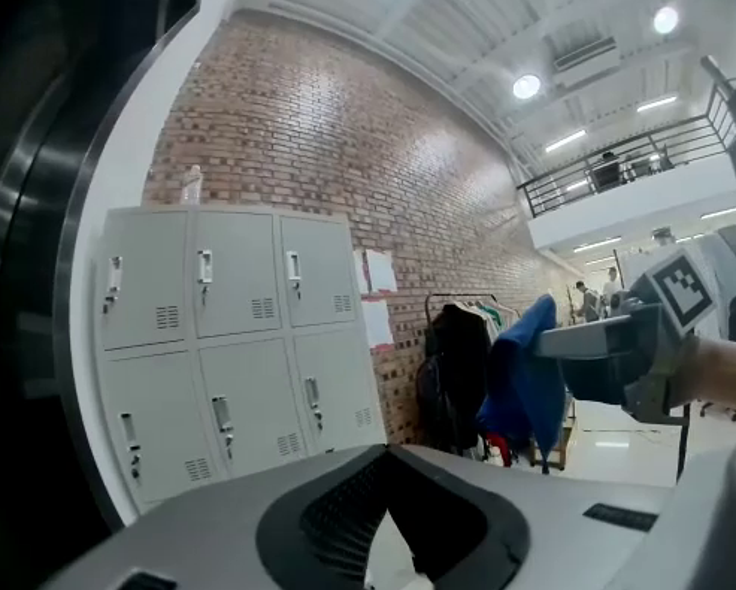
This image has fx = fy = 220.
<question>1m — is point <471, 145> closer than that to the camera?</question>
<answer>no</answer>
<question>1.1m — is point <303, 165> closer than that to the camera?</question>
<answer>no</answer>
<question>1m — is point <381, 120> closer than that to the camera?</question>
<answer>no</answer>
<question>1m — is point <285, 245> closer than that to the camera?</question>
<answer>yes</answer>
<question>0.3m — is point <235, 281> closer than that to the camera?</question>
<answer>no</answer>
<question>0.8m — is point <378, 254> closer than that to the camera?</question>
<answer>no</answer>
